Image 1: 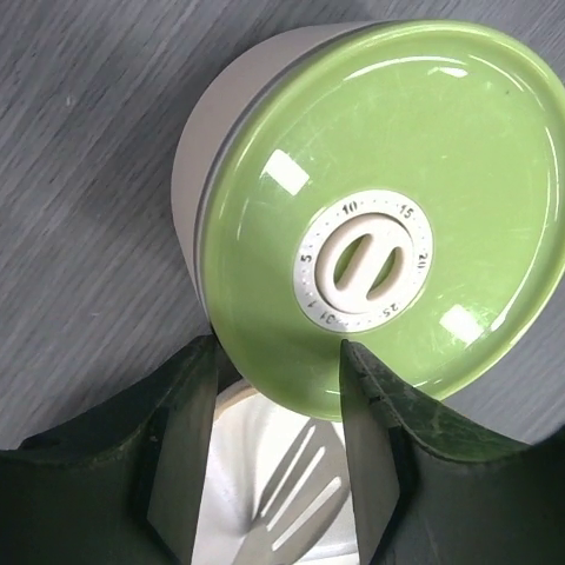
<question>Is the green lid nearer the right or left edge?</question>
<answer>right</answer>
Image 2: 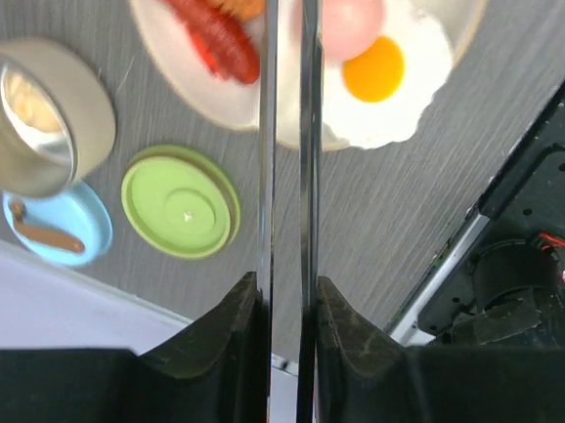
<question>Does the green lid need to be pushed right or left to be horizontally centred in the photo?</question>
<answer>right</answer>
